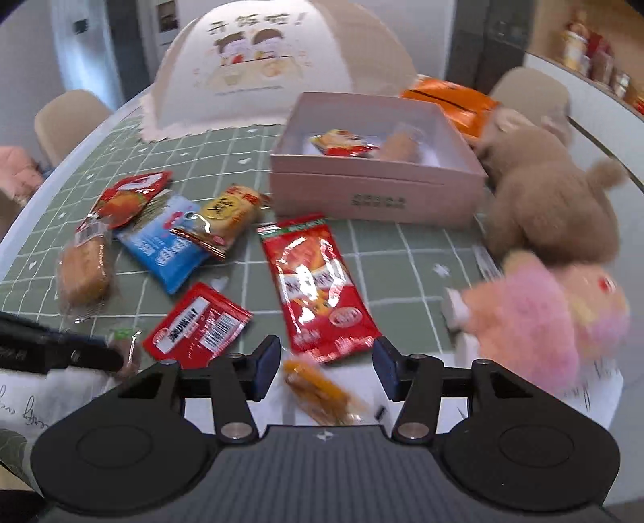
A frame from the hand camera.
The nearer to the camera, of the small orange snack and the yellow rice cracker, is the small orange snack.
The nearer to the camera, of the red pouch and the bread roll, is the bread roll.
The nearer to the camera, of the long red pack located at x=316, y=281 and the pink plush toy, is the pink plush toy.
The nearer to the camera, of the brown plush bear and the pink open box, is the brown plush bear.
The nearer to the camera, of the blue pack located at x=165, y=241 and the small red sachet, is the small red sachet.
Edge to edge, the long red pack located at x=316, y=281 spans 0.057 meters.
